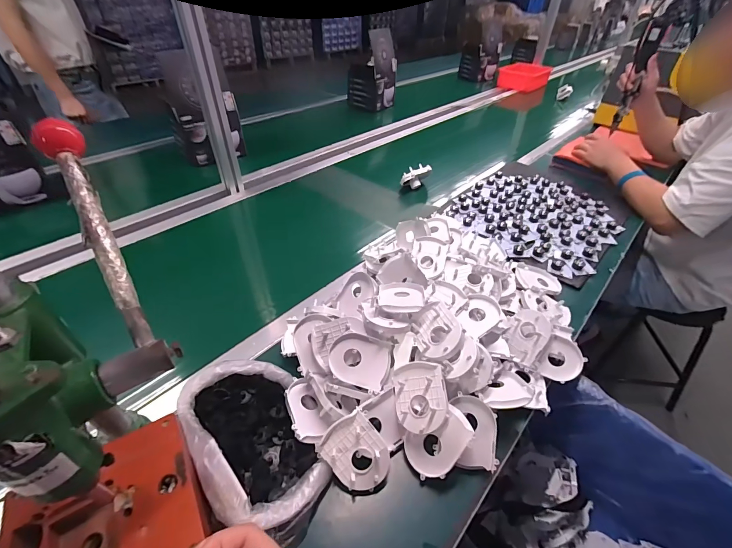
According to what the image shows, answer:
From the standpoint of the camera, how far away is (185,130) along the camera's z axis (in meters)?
0.91

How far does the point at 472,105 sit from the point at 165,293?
55.39 inches

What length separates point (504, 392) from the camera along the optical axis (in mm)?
446

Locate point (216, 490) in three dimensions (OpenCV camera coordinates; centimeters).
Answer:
(-15.2, 22.1, 34.7)

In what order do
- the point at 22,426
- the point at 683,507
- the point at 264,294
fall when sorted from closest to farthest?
the point at 22,426, the point at 683,507, the point at 264,294

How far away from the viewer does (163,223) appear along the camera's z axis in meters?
0.80

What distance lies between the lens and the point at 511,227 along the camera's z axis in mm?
780

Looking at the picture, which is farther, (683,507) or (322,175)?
(322,175)

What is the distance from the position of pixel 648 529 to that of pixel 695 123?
1058 millimetres

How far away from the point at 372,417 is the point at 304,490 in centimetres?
10.9

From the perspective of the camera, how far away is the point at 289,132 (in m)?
1.43

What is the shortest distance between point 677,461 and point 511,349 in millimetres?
401

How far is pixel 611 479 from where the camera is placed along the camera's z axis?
720 mm

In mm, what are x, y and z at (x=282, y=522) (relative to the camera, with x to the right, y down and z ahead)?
(-83, 247, 339)

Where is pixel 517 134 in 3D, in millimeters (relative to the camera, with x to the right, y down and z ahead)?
(903, -834, 2031)

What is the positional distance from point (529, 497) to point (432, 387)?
1.572 ft

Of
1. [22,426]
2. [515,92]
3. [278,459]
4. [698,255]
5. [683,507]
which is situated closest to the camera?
[22,426]

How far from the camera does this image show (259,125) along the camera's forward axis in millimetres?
1369

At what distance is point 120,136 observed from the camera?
1423 millimetres

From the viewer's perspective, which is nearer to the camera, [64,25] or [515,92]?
[64,25]

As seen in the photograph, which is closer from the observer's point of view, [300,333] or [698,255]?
[300,333]

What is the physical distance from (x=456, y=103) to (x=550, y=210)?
0.92m

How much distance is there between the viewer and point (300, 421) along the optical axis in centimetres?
41.1
